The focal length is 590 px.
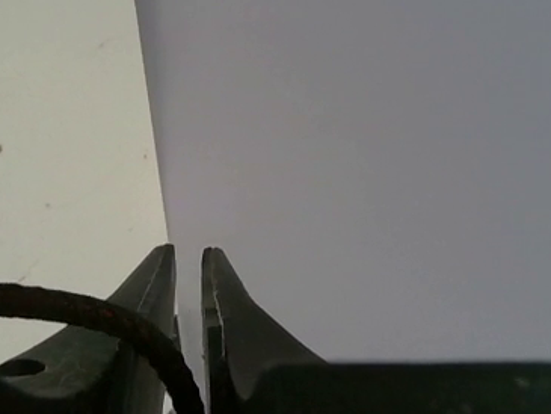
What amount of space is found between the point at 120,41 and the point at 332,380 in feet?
1.94

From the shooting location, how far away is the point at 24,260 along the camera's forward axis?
0.48 m

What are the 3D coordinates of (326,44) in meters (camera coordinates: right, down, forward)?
(0.047, -0.150, 0.553)

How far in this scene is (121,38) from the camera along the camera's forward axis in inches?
22.79

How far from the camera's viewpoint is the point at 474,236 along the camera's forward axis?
571mm

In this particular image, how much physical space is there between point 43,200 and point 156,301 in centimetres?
42.9

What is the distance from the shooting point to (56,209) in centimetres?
51.0

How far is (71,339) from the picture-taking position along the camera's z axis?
0.09 meters

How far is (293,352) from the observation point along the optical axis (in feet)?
0.28

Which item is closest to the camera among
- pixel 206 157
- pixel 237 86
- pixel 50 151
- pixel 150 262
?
pixel 150 262

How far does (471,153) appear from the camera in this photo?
1.782ft

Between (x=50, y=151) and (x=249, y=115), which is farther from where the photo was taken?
(x=249, y=115)

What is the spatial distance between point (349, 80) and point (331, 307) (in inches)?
9.75

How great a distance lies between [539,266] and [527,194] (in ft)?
0.23

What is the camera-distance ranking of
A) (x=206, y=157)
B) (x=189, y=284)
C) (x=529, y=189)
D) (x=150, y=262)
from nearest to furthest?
1. (x=150, y=262)
2. (x=529, y=189)
3. (x=206, y=157)
4. (x=189, y=284)

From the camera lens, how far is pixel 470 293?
59.4 cm

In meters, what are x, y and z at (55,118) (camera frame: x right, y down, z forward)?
(-0.193, -0.077, 0.499)

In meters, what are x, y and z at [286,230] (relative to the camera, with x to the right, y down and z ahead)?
(0.010, 0.025, 0.642)

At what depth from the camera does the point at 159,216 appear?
2.194 ft

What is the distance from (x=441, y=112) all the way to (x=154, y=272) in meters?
0.46

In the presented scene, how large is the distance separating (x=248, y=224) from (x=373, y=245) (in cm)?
13.7

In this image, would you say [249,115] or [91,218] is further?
[249,115]
